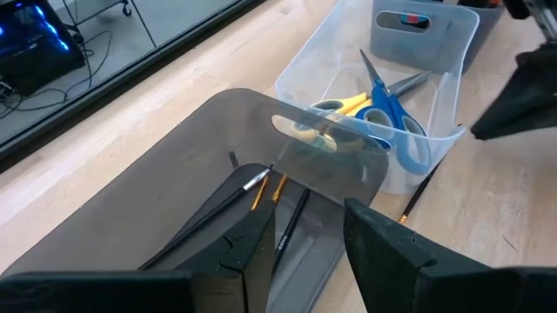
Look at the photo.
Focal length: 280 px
What is the depth value of the point at x=358, y=294 in metres? Answer: About 0.201 m
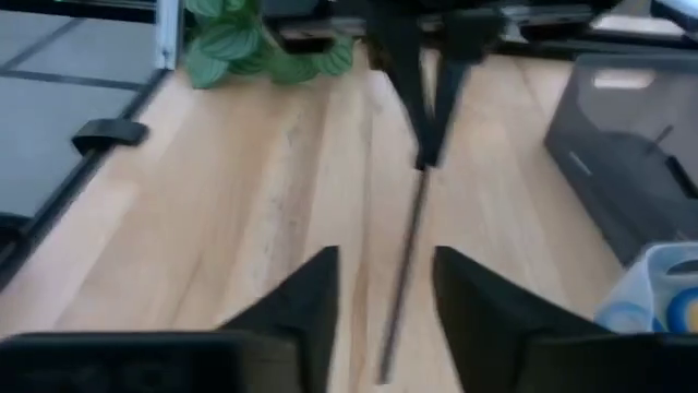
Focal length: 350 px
What is the depth value of the point at x=152, y=276 in metres? Answer: About 0.233 m
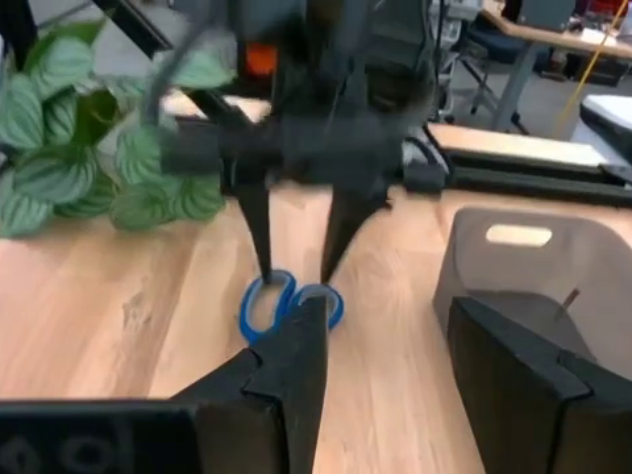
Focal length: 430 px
What is the depth value of the point at x=468, y=220 in metres? Answer: About 0.323 m
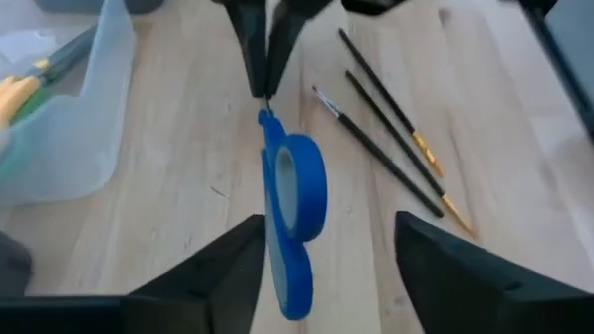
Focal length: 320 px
What is the depth value of the point at x=123, y=181 in metres? Answer: About 0.226 m
